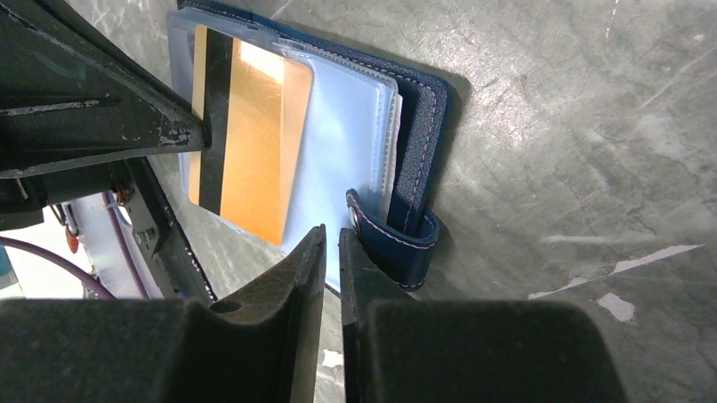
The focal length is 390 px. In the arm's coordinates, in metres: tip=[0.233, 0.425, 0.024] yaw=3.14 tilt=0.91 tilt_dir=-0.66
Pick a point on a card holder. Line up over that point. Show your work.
Card holder: at (398, 236)
Going straight down, the gripper lands at: (352, 227)
Error right in the image ≈ 0.035 m
Error up in the image ≈ 0.014 m (measured parallel to the ground, though from here the point appears below the landing spot)
Image right, in the arm's axes = (cos(yaw), sin(yaw)) = (cos(3.14), sin(3.14)) = (-1.000, 0.002)
Image up, in the arm's axes = (-sin(yaw), cos(yaw)) = (-0.002, -1.000)
Move = error right · image right + error up · image up = 0.035 · (-1.000, 0.002) + 0.014 · (-0.002, -1.000) = (-0.035, -0.014) m
Goal = tip + move = (0.233, 0.425) + (-0.035, -0.014) = (0.198, 0.411) m
Distance to move = √((-0.035)² + (-0.014)²) = 0.038 m
Lined up already (within 0.02 m)? 0.038 ≥ 0.02, so no
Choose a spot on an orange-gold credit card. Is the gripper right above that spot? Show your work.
Orange-gold credit card: at (252, 84)
Going straight down, the gripper lands at: (352, 227)
Error right in the image ≈ -0.035 m
Error up in the image ≈ 0.055 m
Image right, in the arm's axes = (cos(yaw), sin(yaw)) = (cos(3.14), sin(3.14)) = (-1.000, 0.002)
Image up, in the arm's axes = (-sin(yaw), cos(yaw)) = (-0.002, -1.000)
Move = error right · image right + error up · image up = -0.035 · (-1.000, 0.002) + 0.055 · (-0.002, -1.000) = (0.035, -0.055) m
Goal = tip + move = (0.233, 0.425) + (0.035, -0.055) = (0.268, 0.370) m
Distance to move = √(0.035² + (-0.055)²) = 0.065 m
Lined up (within 0.02 m)? 0.065 ≥ 0.02, so no
